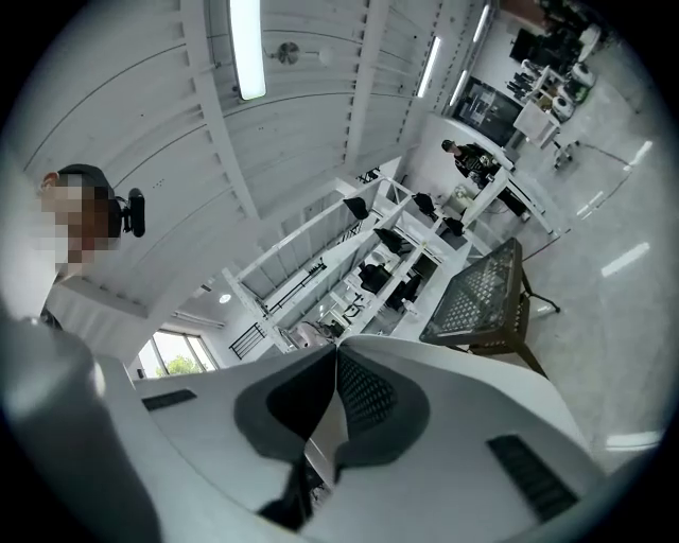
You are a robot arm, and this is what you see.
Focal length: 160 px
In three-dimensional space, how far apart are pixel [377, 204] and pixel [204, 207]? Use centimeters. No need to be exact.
About 194 cm
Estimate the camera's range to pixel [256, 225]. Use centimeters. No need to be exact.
About 171 cm
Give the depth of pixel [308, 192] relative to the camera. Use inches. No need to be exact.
About 81 in
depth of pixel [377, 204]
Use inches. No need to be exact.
About 78 in
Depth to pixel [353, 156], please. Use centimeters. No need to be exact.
About 193 cm
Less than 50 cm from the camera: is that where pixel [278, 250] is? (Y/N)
N
